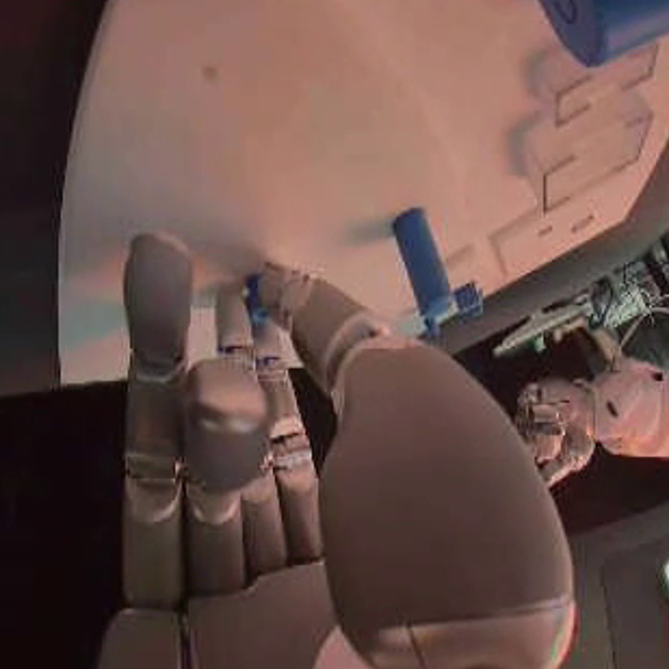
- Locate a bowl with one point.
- I can't find the bowl in this picture.
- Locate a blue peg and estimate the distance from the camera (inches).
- (421, 263), 4.8 in
